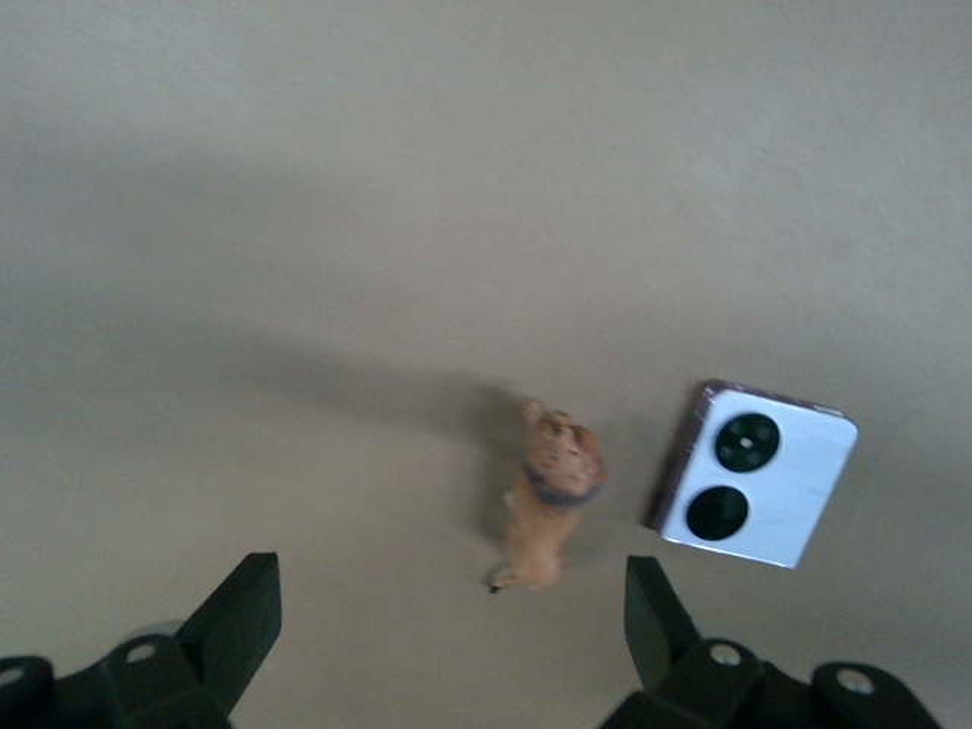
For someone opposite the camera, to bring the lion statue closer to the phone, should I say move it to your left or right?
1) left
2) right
1
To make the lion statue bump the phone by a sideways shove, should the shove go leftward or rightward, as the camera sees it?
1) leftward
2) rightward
2
